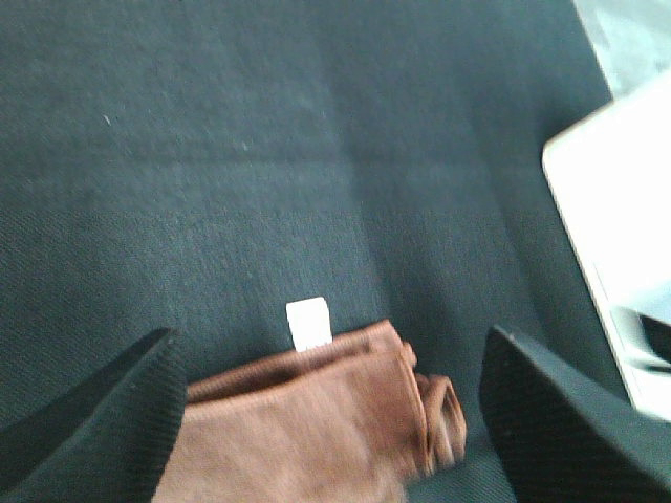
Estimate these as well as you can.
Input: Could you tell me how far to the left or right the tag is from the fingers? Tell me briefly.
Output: Something like 13 millimeters left.
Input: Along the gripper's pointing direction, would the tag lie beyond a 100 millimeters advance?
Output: yes
